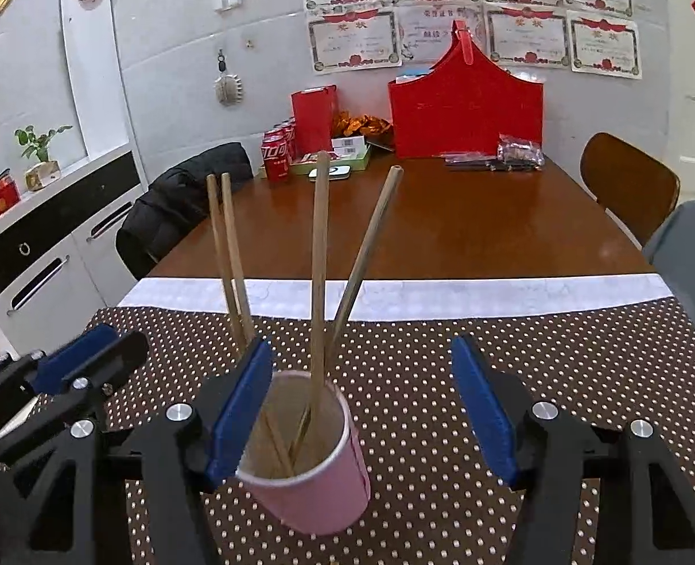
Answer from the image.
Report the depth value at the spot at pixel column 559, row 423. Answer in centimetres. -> 7.0 cm.
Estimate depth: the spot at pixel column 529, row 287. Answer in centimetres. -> 40.1 cm.
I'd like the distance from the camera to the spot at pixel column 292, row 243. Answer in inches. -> 22.8 in.
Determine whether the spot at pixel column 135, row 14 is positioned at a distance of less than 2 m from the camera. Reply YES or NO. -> YES.
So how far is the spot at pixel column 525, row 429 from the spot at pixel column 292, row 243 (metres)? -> 0.532 m.
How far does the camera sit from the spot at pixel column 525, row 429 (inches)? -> 2.9 in.
